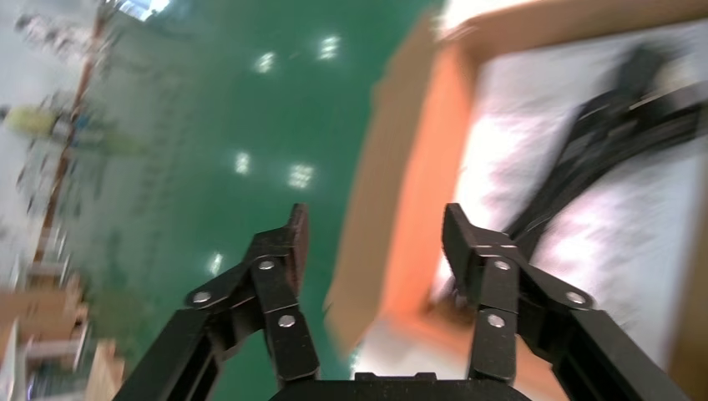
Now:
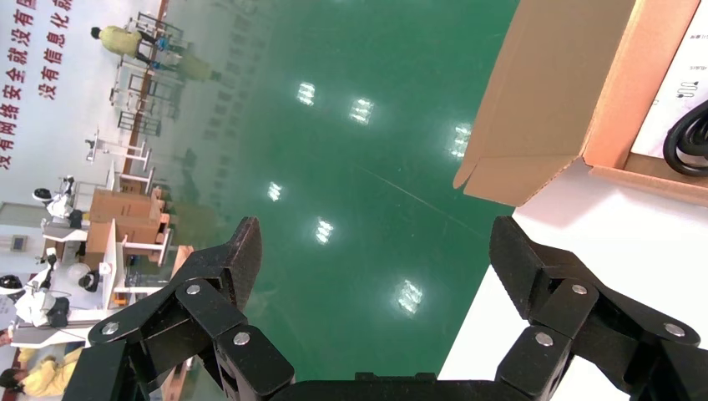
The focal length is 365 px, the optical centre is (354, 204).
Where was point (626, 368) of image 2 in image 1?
on the gripper
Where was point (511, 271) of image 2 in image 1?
on the gripper
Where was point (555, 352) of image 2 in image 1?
on the gripper
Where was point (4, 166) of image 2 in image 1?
out of view
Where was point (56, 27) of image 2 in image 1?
out of view
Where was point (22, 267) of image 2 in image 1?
out of view
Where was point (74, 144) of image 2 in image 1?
out of view
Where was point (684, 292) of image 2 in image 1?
out of view
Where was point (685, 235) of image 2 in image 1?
hidden
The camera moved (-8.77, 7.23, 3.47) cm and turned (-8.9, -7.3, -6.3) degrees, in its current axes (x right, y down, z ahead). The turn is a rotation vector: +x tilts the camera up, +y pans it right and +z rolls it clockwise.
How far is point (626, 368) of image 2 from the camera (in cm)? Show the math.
In image 1: it moves with the camera, so can't triangulate
Estimated depth ≈ 9.5 cm
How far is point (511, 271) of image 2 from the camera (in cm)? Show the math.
In image 1: it moves with the camera, so can't triangulate
Estimated depth ≈ 13.6 cm
